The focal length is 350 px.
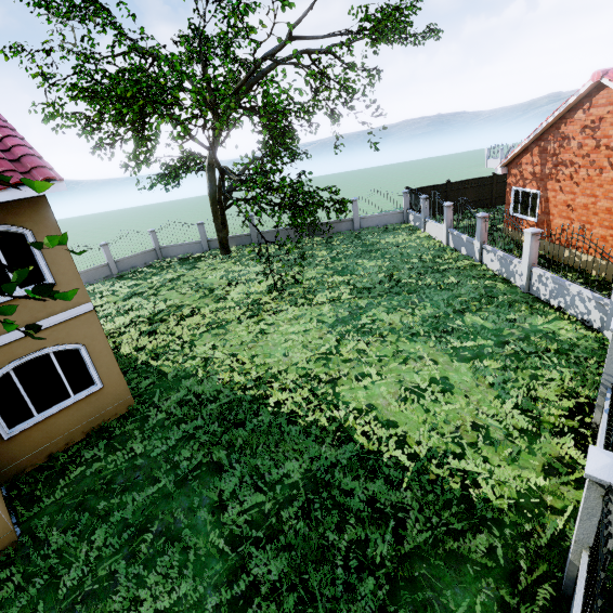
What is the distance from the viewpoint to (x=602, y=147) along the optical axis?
11986 millimetres

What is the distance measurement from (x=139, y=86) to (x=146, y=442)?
715 inches

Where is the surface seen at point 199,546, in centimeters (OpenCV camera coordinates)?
(-191, 428, 632)

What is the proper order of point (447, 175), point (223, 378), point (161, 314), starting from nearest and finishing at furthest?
point (223, 378), point (161, 314), point (447, 175)

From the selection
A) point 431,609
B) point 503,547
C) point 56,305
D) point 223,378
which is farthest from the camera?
point 223,378

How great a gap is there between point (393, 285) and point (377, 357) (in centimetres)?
544

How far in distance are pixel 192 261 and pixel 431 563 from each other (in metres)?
23.1

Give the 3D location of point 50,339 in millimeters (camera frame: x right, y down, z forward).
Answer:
(-6189, 790, 8336)

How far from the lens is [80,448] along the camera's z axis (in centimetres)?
885

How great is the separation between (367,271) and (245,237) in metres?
12.0

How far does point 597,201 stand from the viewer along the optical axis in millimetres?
12615

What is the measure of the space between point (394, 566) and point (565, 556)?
264 cm

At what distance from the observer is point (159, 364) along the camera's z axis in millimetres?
12247

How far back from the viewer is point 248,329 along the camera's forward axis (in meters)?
13.7

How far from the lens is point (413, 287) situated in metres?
14.7

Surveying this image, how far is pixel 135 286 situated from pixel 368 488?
19154mm

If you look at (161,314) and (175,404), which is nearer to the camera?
(175,404)

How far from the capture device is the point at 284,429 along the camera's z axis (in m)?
8.64

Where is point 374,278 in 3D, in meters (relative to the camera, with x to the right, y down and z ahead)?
(3.14, -1.30, 16.11)

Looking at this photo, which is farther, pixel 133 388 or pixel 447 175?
pixel 447 175

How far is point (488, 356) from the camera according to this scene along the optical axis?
1007 cm

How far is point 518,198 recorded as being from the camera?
55.4 ft

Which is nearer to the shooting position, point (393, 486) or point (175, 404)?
point (393, 486)
